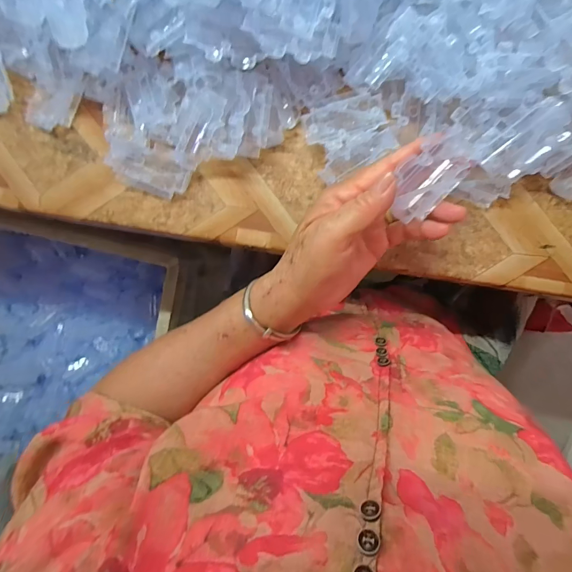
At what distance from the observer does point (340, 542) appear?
0.589 ft

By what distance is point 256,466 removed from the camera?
0.226m

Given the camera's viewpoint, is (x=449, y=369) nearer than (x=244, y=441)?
No

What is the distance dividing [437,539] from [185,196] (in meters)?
0.308

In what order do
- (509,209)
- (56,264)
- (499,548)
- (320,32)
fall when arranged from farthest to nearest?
1. (56,264)
2. (509,209)
3. (320,32)
4. (499,548)

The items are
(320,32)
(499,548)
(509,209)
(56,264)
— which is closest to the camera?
(499,548)

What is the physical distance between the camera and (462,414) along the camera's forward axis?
10.06 inches

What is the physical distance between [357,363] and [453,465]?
0.098 metres

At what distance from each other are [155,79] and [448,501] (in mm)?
379

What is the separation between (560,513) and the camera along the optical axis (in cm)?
19.9

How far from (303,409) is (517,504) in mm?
141

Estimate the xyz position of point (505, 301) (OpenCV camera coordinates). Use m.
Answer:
(0.297, 0.018, 0.430)

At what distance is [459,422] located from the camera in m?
0.250

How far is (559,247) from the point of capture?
0.895 ft

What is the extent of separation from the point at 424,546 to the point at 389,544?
0.062ft

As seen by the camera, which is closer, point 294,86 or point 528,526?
point 528,526

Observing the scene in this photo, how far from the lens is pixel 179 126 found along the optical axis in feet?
0.955

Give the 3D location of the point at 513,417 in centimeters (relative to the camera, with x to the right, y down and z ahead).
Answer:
(17.6, 9.8, 25.6)

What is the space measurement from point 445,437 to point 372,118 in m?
0.253

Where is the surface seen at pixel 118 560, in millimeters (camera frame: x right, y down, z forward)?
(-74, 123, 182)

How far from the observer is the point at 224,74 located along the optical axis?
10.38 inches

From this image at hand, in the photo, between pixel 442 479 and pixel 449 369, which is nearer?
pixel 442 479

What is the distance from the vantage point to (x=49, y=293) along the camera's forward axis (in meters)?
0.812
